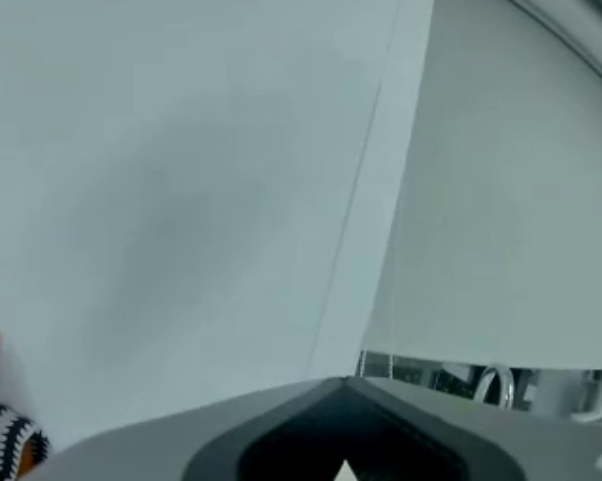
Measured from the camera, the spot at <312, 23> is 55.4 centimeters away.
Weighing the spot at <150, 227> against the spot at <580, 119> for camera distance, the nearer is the spot at <150, 227>.
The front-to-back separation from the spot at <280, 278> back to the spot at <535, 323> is 25.3 centimeters.
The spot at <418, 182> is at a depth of 73.9 centimeters.
